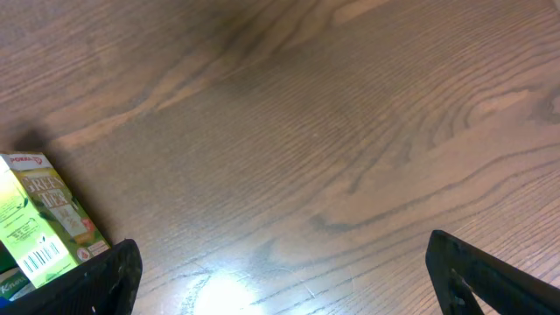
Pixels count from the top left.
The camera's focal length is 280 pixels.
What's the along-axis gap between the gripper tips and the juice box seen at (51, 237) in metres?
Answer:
0.113 m.
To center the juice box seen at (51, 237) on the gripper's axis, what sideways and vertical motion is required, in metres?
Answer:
Left by 0.190 m and down by 0.089 m.
